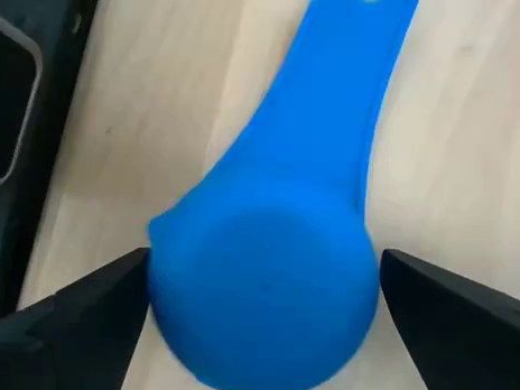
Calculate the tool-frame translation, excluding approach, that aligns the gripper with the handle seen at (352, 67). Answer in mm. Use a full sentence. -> It's 24 mm to the right and 55 mm up in the gripper's frame.
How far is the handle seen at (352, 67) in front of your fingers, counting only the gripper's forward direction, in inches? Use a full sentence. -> The gripper's remaining advance to be level with the handle seen at (352, 67) is 0.9 in.
